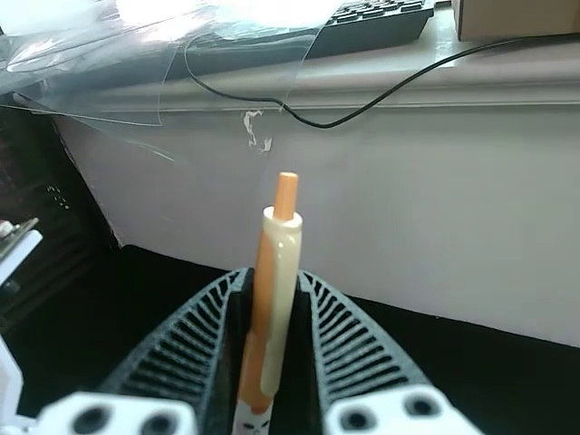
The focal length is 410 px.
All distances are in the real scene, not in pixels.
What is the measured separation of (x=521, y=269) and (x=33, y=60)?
526 millimetres

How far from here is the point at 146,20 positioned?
409 mm

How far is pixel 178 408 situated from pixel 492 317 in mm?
406

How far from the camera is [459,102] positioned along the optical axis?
0.976 ft

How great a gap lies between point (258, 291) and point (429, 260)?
32.1cm

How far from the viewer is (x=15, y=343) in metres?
0.551

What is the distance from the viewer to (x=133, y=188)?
0.584 metres

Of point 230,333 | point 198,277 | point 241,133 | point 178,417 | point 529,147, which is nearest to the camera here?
point 178,417

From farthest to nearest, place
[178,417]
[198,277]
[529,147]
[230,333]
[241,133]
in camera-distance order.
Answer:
[198,277] → [241,133] → [529,147] → [230,333] → [178,417]

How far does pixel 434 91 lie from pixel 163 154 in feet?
1.093

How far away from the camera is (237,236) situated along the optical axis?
533 millimetres

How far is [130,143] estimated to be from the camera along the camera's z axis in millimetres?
521

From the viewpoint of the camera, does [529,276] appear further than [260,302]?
Yes

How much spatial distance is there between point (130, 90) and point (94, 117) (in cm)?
7.2

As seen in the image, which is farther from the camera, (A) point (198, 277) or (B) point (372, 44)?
(A) point (198, 277)

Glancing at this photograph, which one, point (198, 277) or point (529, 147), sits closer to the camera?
point (529, 147)

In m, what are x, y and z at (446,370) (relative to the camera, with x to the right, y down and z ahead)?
(0.136, 0.142, 0.384)

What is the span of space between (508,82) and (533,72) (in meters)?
0.015

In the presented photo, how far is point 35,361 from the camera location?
1.690ft

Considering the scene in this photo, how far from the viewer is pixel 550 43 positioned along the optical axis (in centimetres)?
26.8

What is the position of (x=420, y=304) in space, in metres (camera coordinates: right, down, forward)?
(0.131, 0.094, 0.446)

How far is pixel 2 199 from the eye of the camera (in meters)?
0.557

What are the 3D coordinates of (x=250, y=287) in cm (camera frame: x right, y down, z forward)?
(-1.5, 2.1, 12.5)
